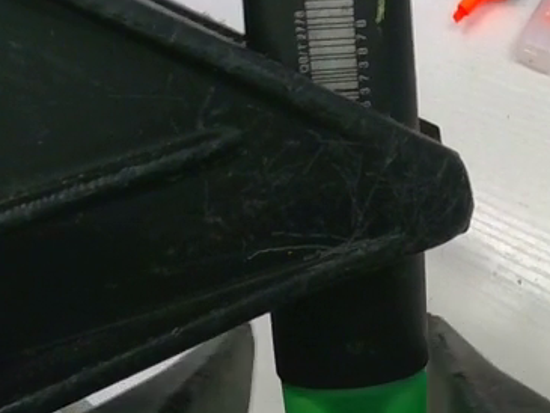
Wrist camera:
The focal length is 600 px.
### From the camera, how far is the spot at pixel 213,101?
3 in

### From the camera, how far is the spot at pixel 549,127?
11 in

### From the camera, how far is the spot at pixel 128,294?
3 in

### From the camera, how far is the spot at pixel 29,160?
3 in

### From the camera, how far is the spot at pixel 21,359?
3 in

